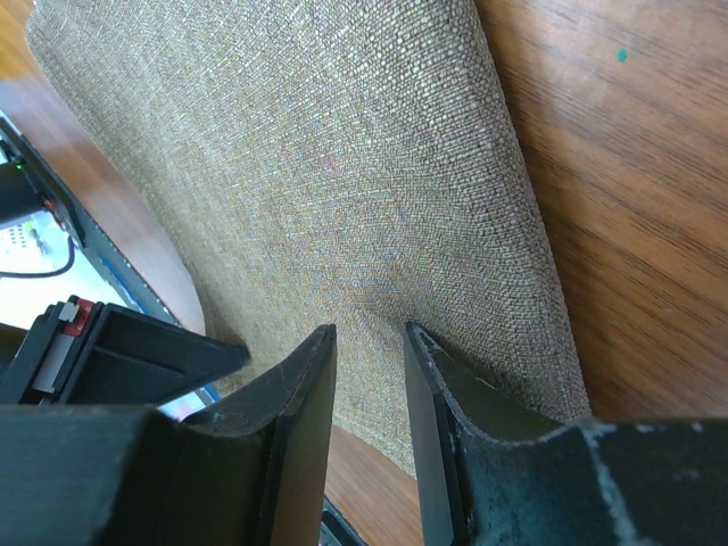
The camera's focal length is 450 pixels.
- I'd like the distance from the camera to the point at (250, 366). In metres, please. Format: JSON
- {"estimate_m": 0.279}
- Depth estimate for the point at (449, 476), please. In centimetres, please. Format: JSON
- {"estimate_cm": 7.1}
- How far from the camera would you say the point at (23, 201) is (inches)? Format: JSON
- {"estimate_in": 20.2}
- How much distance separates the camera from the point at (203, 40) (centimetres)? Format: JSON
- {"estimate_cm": 15.2}
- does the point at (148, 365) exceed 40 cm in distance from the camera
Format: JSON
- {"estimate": false}
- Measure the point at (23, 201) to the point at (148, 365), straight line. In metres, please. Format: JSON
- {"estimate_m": 0.417}
